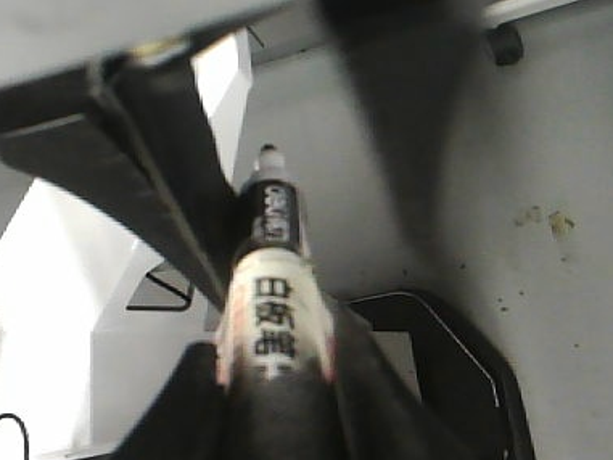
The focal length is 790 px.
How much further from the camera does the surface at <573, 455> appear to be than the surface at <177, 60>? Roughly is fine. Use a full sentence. From the camera, the surface at <573, 455> is more distant than the surface at <177, 60> by 0.86m.
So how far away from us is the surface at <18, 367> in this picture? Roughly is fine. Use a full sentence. From the look of it, the surface at <18, 367> is 0.55m from the camera.
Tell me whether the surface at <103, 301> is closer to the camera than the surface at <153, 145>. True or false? false
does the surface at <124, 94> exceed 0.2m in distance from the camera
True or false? false
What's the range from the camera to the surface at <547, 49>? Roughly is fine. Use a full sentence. From the look of it, the surface at <547, 49> is 1.16m from the camera.
